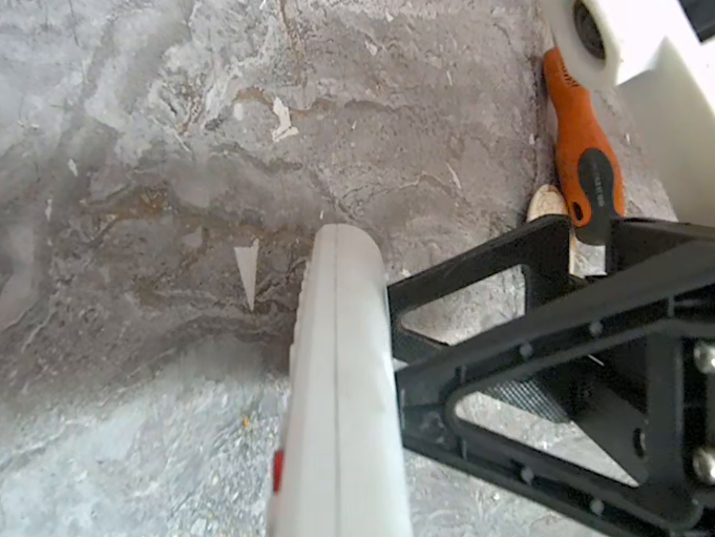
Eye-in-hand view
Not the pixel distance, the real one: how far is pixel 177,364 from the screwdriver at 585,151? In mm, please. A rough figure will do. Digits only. 253
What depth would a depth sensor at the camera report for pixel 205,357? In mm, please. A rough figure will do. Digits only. 205
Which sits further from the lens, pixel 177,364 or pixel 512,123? pixel 512,123
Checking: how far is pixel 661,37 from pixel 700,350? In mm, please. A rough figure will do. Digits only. 76
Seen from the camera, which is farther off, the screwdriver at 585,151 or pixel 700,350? screwdriver at 585,151
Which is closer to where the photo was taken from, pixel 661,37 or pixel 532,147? pixel 661,37
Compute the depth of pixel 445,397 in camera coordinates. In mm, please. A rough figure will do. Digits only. 162
